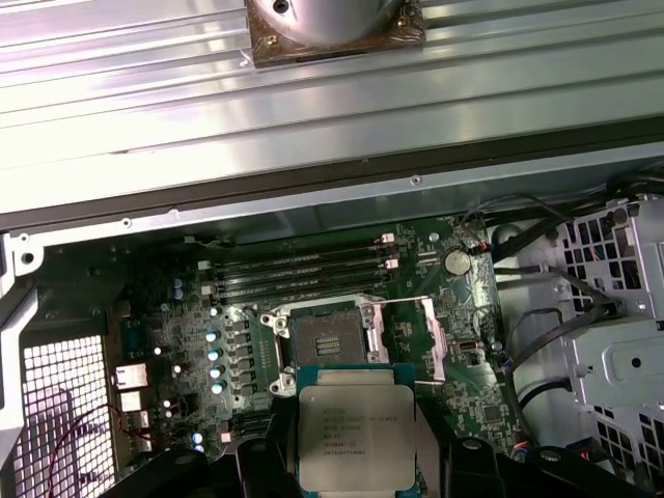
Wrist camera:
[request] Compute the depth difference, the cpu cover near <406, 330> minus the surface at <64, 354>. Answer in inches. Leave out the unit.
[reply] 3
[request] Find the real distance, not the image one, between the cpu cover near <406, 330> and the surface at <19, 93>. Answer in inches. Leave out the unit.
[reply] 16
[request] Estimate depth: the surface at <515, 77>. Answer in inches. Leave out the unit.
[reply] 15
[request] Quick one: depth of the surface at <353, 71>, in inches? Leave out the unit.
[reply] 15
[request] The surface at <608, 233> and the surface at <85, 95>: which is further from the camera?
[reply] surface at <85, 95>
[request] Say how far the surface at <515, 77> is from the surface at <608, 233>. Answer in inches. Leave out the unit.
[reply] 7
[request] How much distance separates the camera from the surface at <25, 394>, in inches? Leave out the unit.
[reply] 9
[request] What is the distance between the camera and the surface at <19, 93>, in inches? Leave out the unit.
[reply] 15
